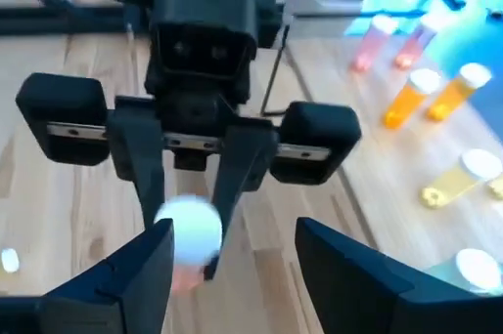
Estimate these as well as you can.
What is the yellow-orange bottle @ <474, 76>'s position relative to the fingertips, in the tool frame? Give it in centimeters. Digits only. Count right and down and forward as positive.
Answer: 25.5, -3.9, 23.6
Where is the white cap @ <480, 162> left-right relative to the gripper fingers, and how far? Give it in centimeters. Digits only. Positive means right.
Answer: 20.8
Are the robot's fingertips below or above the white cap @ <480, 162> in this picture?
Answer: below
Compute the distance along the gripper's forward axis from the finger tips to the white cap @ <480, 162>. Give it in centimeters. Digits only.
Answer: 14.6
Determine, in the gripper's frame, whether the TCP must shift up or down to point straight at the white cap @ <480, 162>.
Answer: down
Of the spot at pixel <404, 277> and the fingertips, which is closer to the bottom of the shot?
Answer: the spot at pixel <404, 277>
